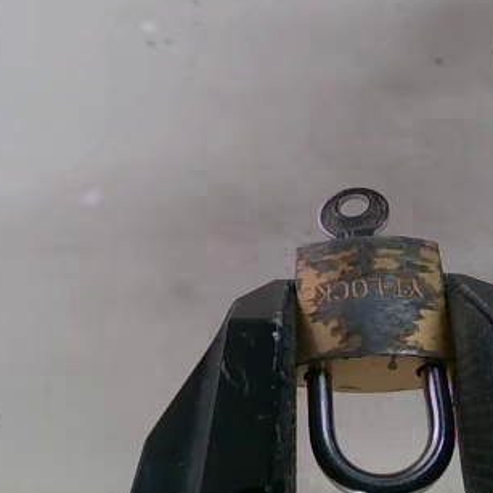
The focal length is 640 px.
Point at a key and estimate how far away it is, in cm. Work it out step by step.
Pixel: (354, 211)
Edges: (318, 216), (390, 208)
Size in pixels = √((390 − 318)² + (216 − 208)²) = 72 px
Real size ≈ 1.2 cm
Distance from the camera = focal length × real size ÷ size in pixels = 640 × 1.2 ÷ 72 = 10.7 cm
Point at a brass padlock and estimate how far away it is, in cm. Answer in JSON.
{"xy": [373, 299], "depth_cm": 9.0}
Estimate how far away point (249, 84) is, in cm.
21.7
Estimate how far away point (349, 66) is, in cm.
21.8
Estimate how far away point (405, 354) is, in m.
0.09
